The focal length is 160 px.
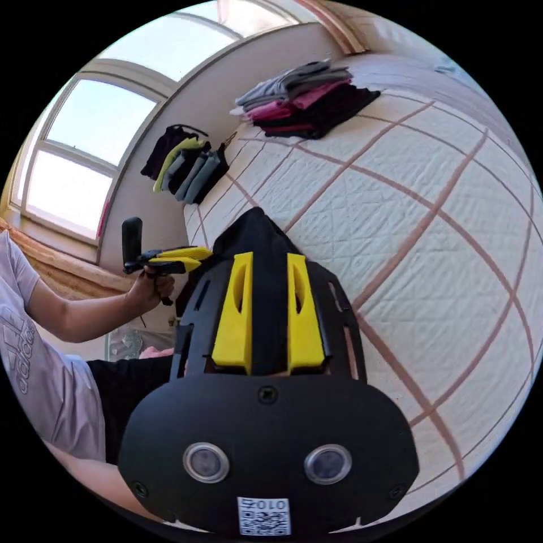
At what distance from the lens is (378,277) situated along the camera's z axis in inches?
6.89

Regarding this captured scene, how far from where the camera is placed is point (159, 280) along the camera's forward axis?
0.917ft

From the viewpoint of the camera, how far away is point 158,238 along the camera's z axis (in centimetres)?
104.8

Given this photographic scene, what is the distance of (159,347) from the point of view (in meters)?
1.012

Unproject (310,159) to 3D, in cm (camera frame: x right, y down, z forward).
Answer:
(8.6, -26.1, 29.1)

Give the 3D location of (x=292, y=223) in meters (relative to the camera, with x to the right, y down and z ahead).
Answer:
(0.038, -0.098, 0.280)

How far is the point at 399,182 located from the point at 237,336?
293 millimetres

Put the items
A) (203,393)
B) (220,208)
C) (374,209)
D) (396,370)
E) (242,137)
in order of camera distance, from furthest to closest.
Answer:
(242,137)
(220,208)
(374,209)
(396,370)
(203,393)

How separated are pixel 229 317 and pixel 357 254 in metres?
0.192

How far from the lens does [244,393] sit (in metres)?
0.045

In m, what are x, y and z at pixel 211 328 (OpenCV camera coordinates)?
(-0.029, 0.025, 0.070)

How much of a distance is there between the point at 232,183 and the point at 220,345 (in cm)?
56.4

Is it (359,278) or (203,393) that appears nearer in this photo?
(203,393)

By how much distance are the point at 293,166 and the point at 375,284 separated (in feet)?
1.034

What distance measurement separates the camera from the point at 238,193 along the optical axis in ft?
1.426

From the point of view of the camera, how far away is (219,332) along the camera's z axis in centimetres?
6.9

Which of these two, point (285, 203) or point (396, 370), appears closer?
point (396, 370)

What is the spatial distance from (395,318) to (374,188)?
0.194 m

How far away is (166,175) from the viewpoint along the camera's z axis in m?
0.492

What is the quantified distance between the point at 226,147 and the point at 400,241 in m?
0.936

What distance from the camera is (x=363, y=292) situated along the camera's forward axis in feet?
0.600

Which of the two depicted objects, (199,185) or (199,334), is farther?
(199,185)

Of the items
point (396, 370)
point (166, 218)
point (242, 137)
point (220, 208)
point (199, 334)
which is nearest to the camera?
point (199, 334)
